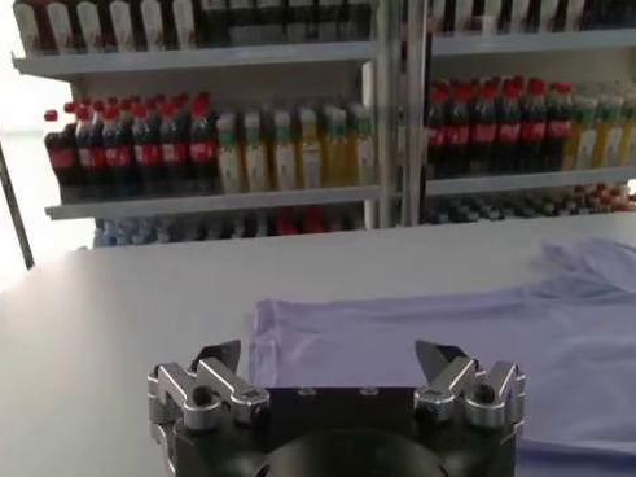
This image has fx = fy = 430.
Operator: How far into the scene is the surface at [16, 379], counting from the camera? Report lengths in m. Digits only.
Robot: 0.345
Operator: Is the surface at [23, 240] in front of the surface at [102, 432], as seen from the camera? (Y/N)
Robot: N.
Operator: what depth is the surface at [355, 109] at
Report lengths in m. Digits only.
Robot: 1.139
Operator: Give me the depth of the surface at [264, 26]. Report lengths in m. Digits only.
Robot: 1.048
